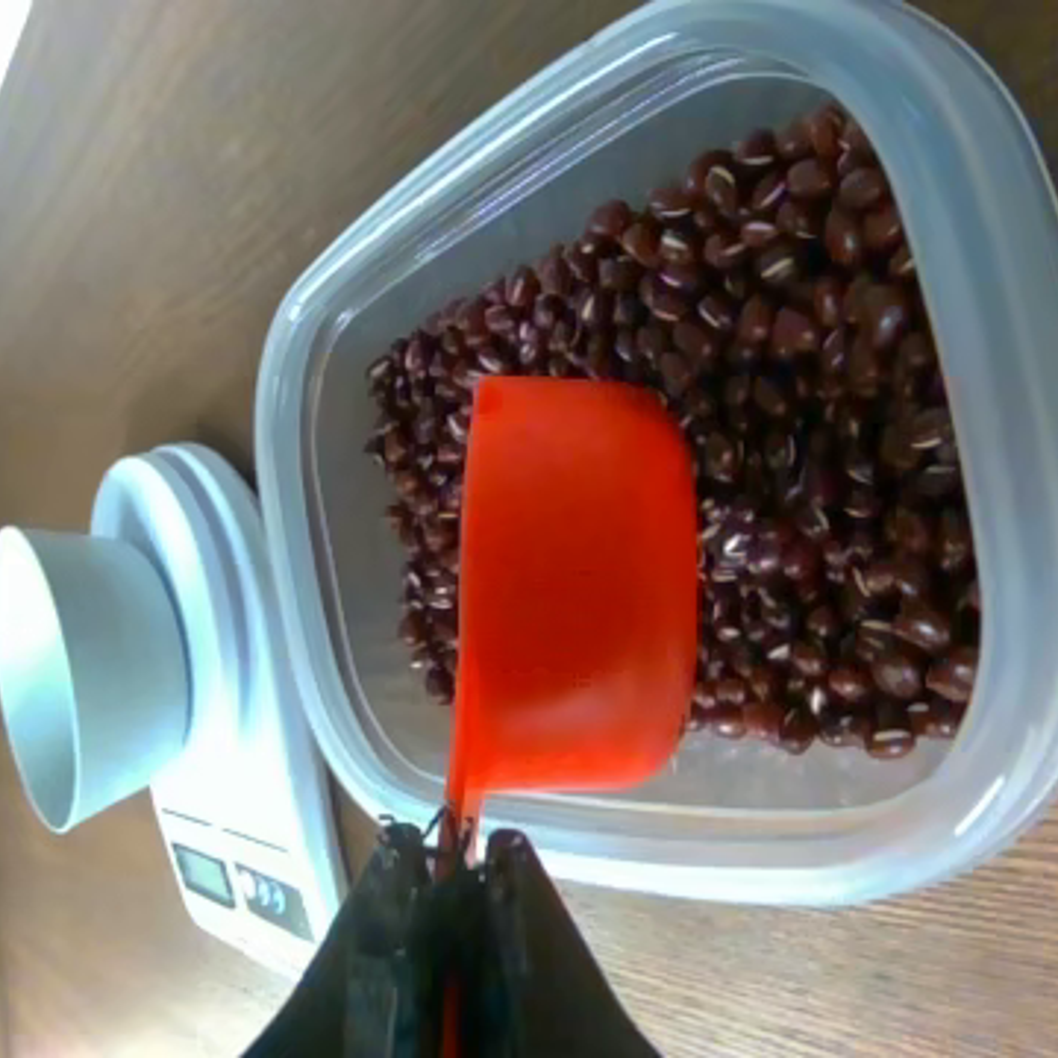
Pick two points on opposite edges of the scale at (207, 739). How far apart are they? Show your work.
Actual size ≈ 21.2 cm
Opposite edges: (100, 490), (213, 932)
Size in pixels = √((213 - 100)² + (932 - 490)²) = 456 px
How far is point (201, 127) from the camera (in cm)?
39.7
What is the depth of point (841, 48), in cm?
10.2
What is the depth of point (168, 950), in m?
0.547
